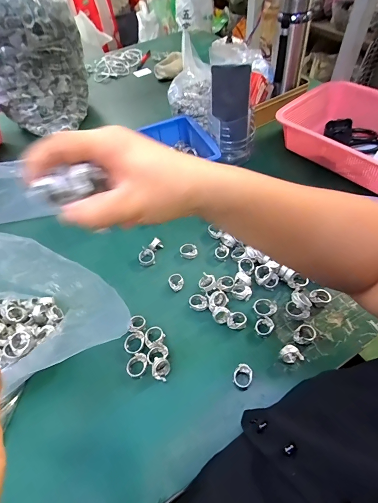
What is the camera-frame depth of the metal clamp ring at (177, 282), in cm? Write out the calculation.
Edges: (176, 273), (176, 292)
Actual span across the view ≈ 3.0 cm
Span in pixels = 292 - 273 = 19 px
Focal length ≈ 300 px
Distance = focal length × actual span / span in pixels = 300 × 3.0 / 19 = 47.4 cm
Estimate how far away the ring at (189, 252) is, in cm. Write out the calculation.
Edges: (179, 251), (197, 251)
Actual span across the view ≈ 3.2 cm
Span in pixels = 197 - 179 = 18 px
Distance = focal length × actual span / span in pixels = 300 × 3.2 / 18 = 53.3 cm
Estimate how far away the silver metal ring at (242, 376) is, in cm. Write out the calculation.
Edges: (242, 363), (242, 390)
Actual span across the view ≈ 3.5 cm
Span in pixels = 390 - 363 = 27 px
Distance = focal length × actual span / span in pixels = 300 × 3.5 / 27 = 38.9 cm
